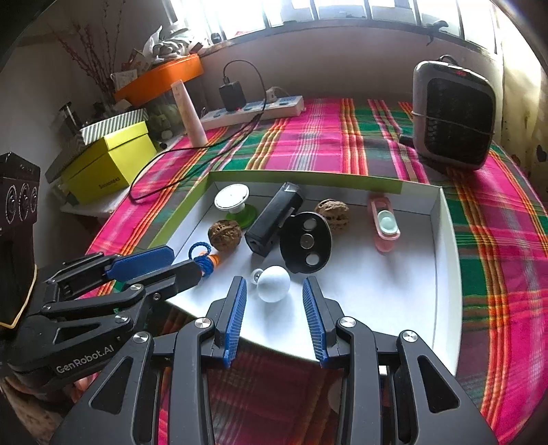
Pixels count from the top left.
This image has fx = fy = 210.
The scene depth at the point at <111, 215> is 12.5 inches.
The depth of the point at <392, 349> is 2.5 inches.
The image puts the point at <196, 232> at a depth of 8.5 inches.
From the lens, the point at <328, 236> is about 5.8 inches away.
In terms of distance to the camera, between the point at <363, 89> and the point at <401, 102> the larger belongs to the point at <363, 89>.
